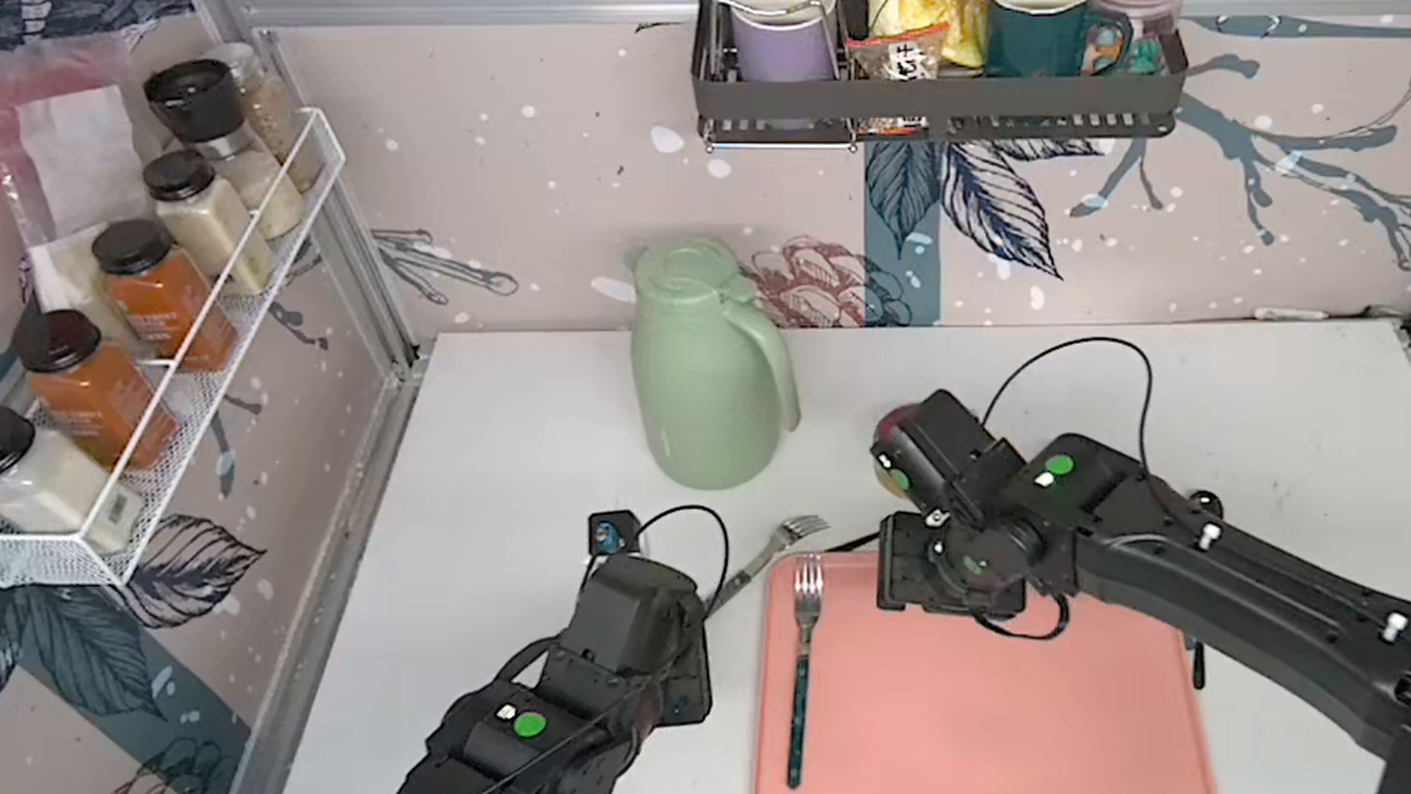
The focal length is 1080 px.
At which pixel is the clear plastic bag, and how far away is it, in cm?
(75, 132), 71.5 cm
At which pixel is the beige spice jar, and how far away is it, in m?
(203, 215), 0.770 m
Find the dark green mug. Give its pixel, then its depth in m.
(1043, 23), 0.841 m
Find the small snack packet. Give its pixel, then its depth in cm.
(918, 54), 85.9 cm
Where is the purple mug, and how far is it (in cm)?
(782, 18), 81.0 cm
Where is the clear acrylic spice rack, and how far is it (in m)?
(85, 526), 0.632 m
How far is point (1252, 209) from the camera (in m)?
1.200
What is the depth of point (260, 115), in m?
0.858
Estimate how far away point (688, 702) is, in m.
0.734
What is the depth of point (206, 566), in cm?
93.3
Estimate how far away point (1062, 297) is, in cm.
126.5
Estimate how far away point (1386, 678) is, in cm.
48.8
